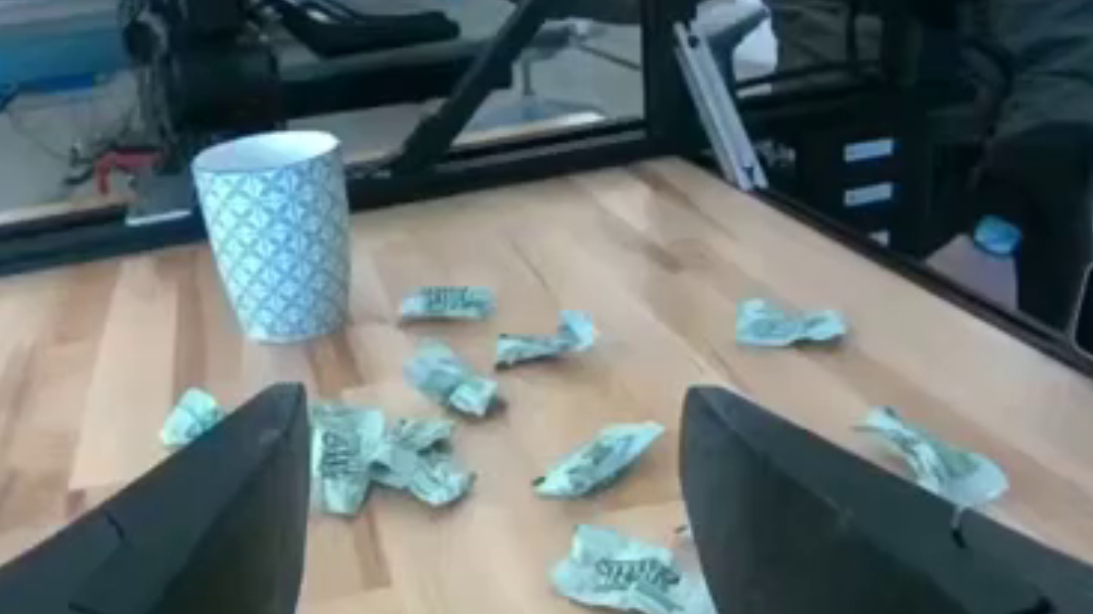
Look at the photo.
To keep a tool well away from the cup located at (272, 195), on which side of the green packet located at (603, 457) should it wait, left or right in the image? right
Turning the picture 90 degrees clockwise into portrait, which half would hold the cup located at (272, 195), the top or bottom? top
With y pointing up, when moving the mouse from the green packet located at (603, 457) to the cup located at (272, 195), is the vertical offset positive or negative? positive
